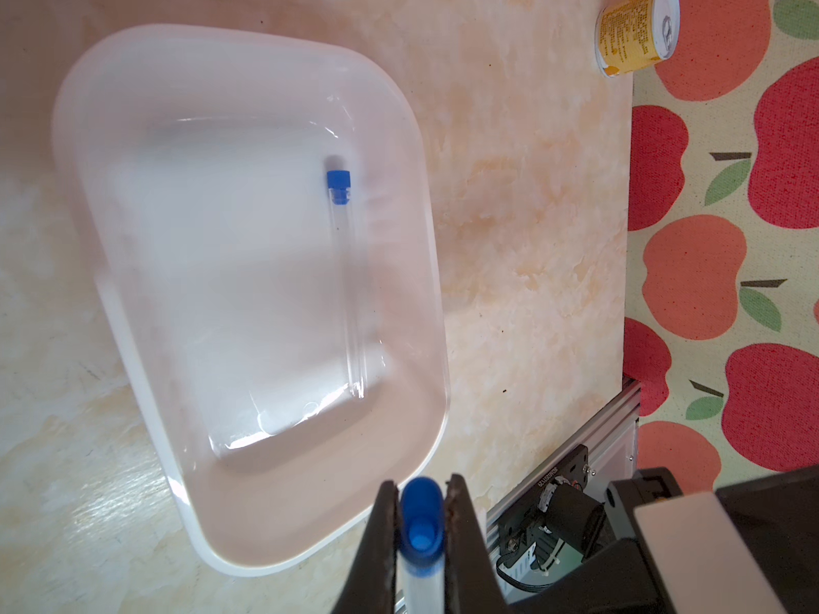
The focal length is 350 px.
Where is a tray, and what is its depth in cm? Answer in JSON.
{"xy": [244, 61], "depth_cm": 15.4}
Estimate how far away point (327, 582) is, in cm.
28.5
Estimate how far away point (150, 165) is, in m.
0.180
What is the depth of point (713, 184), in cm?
50.9
